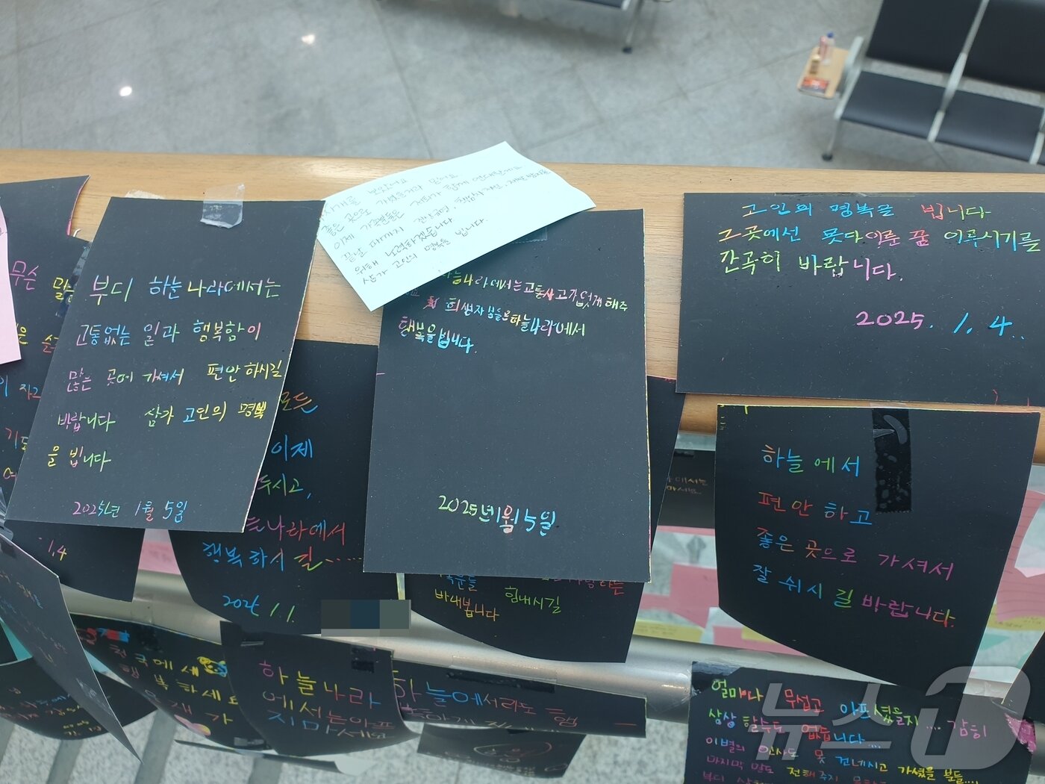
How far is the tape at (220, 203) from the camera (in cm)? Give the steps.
Edge pixels: (226, 185), (226, 228)
Physical size ≈ 2.0 cm
Apparent size = 228 - 185 = 43 px
Focal length ≈ 780 px
Depth = focal length × physical size / apparent size = 780 × 2.0 / 43 = 36.3 cm
